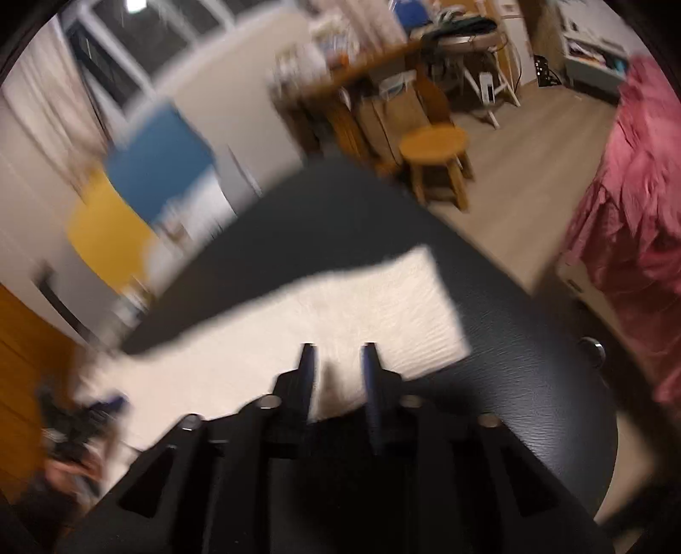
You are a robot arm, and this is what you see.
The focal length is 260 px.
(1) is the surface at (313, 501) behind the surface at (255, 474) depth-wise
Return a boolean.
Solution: True
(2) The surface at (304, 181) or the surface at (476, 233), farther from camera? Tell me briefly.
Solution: The surface at (476, 233), I'd say.
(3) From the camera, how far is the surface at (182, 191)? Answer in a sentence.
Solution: I'd estimate 32.6 in.
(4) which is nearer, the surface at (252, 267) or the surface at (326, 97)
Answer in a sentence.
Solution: That's the surface at (252, 267).
